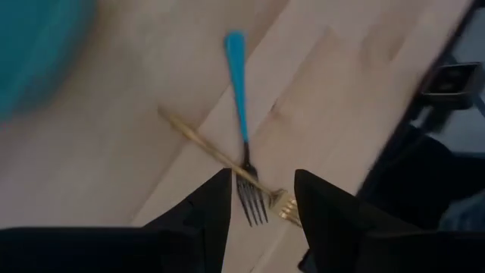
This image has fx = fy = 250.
[request] gripper needs to line up with the blue handle at (235, 42) — move left or right?
Options: left | right
[reply] left
[request] Relative to the photo, should the gold fork at (283, 205) be pushed down or up so it arrives at the blue handle at (235, 42)?
Options: up | down
[reply] up
[request] Tell me: right or left, which direction moves the gripper away from the gold fork at (283, 205)?
Options: left | right
[reply] left
